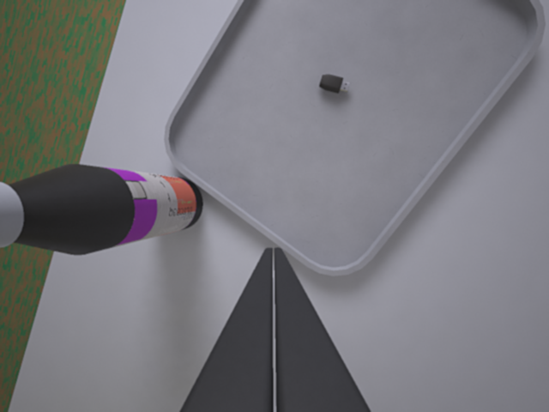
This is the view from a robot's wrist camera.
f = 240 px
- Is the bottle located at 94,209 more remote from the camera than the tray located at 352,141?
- No
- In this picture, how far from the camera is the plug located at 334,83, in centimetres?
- I'd estimate 21.3 cm.
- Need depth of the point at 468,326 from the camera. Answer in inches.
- 8.4 in or so.
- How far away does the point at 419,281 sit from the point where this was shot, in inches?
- That's 8.6 in.
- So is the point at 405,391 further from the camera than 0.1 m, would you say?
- Yes
